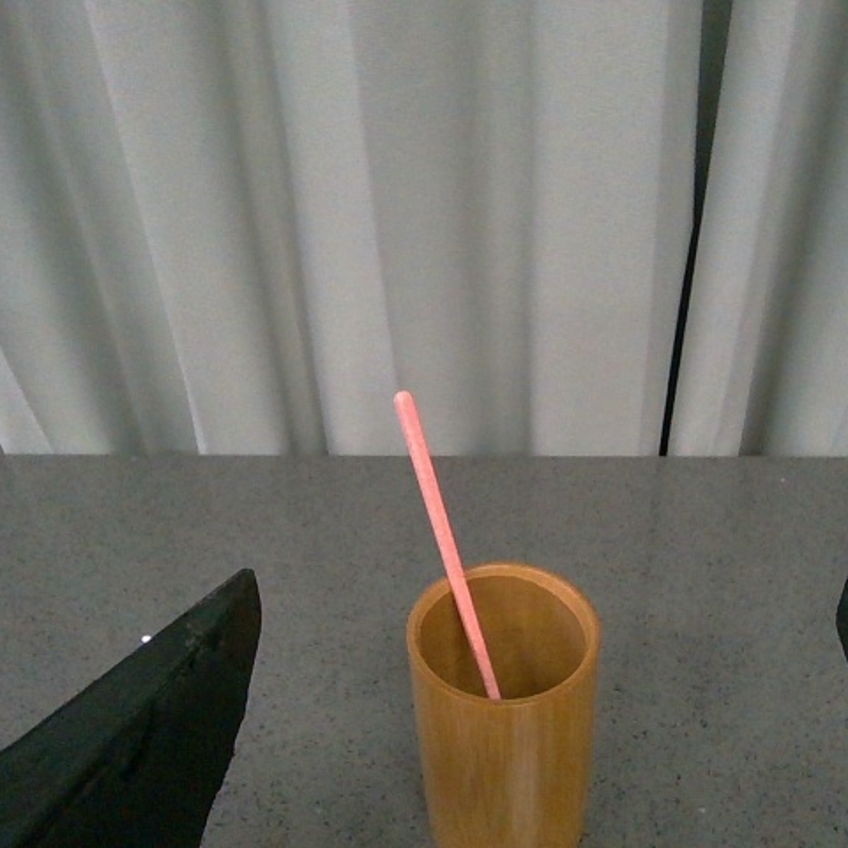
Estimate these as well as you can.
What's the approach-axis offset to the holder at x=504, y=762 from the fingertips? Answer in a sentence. Looking down the gripper's axis, the fingertips are behind the holder by 10.0 cm.
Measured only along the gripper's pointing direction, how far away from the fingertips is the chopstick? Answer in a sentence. The approach-axis offset between the TCP and the chopstick is 17.2 cm.
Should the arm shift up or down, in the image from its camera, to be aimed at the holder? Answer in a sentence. In the gripper's camera frame, the direction toward the holder is down.
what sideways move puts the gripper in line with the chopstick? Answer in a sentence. The lateral offset of the chopstick from the gripper fingertips is 2.3 cm to the left.
